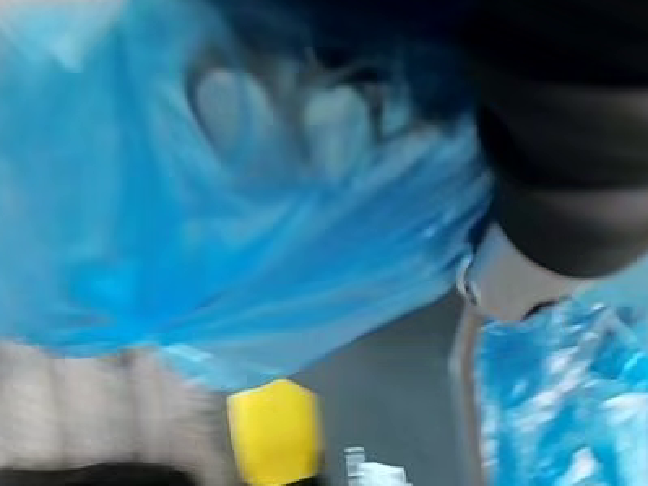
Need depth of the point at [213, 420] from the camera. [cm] approx. 54cm
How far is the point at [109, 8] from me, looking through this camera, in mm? approx. 95mm
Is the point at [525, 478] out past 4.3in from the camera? yes
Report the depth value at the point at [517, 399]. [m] approx. 0.23m
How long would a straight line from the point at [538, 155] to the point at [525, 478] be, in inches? approx. 9in
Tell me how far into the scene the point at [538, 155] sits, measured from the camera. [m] approx. 0.06m
